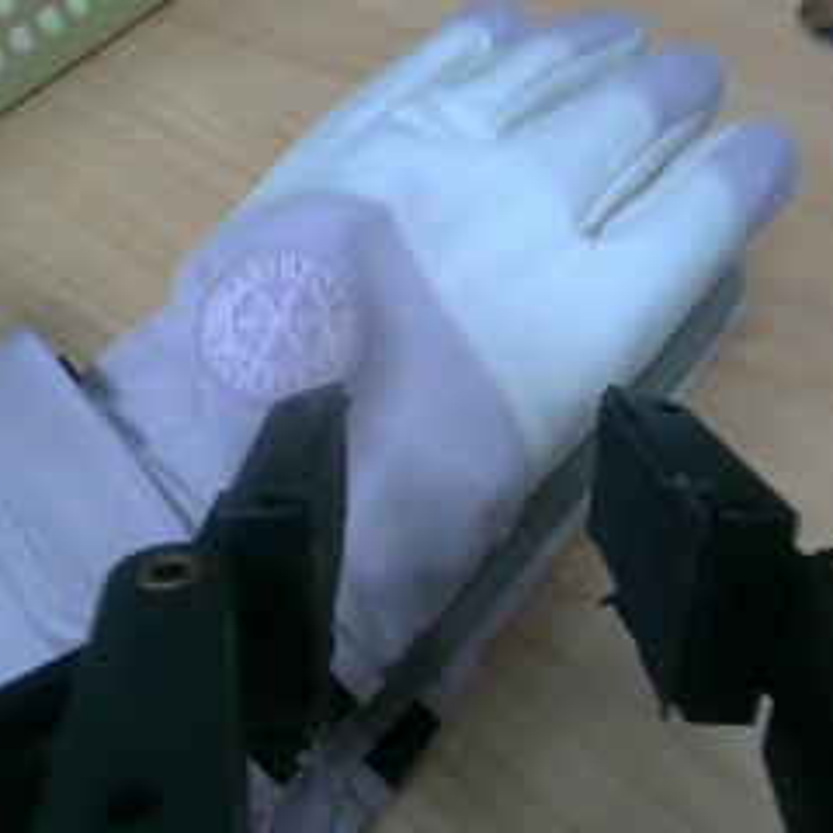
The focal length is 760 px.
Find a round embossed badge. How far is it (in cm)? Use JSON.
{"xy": [279, 331], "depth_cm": 13.1}
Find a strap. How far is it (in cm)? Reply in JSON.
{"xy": [36, 463], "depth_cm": 12.6}
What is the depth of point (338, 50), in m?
0.313
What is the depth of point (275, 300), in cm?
13.2
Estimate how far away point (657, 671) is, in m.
0.082
